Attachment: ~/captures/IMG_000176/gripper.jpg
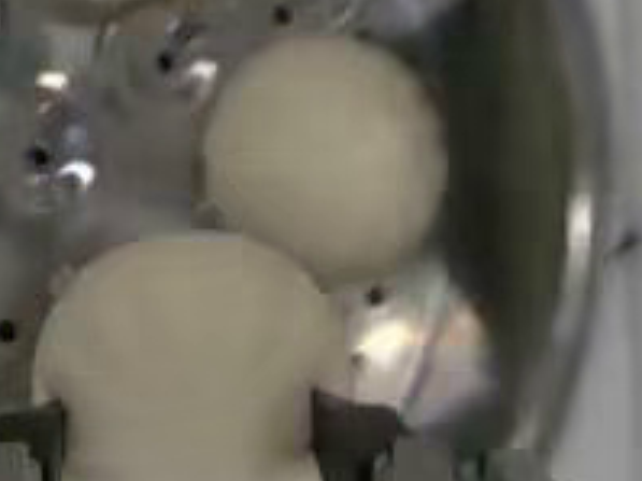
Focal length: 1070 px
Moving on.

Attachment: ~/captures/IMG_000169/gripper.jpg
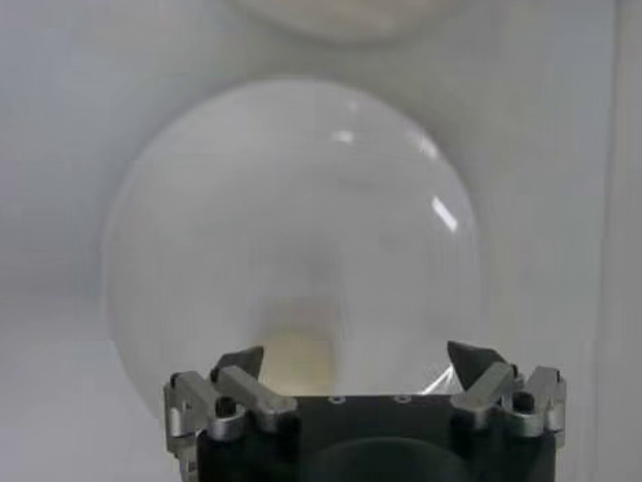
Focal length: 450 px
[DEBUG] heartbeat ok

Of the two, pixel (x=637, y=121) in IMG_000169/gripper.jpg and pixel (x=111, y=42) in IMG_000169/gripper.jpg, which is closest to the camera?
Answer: pixel (x=111, y=42) in IMG_000169/gripper.jpg
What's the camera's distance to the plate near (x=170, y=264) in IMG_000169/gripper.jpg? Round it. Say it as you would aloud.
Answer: thirty-five centimetres
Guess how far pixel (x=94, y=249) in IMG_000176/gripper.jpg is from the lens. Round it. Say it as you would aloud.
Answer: thirty-one centimetres
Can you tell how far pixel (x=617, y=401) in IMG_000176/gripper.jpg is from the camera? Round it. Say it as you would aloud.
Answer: fifty-seven centimetres
